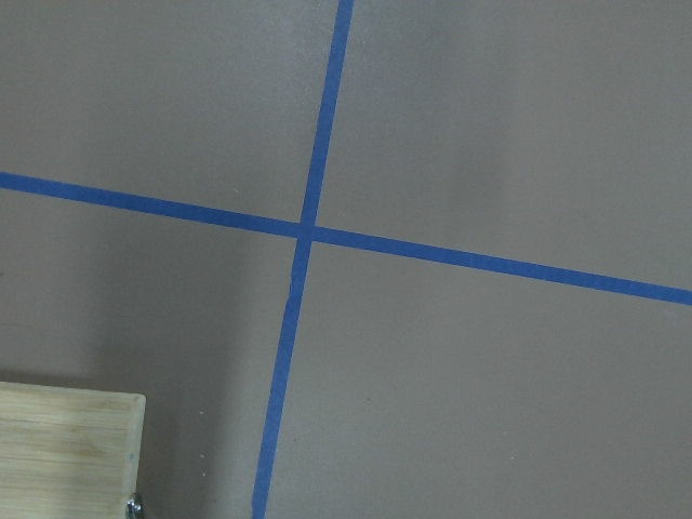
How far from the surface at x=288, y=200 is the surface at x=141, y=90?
120 mm
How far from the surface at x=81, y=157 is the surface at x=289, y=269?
153 mm
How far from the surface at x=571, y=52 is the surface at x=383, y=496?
337 mm
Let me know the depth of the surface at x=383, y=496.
338 mm
